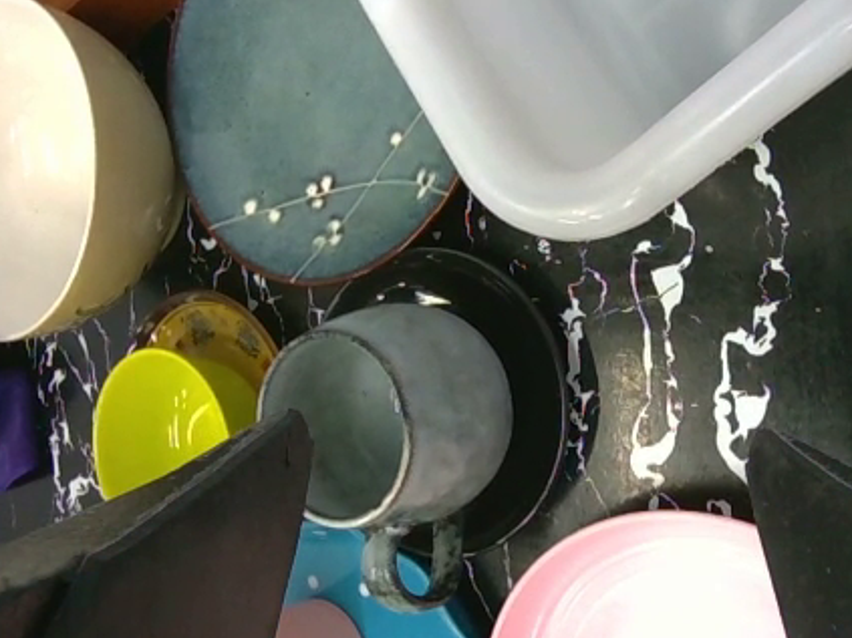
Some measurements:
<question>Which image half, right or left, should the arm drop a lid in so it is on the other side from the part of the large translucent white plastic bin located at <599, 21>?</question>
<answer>left</answer>
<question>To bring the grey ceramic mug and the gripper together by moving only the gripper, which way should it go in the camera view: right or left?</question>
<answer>left</answer>
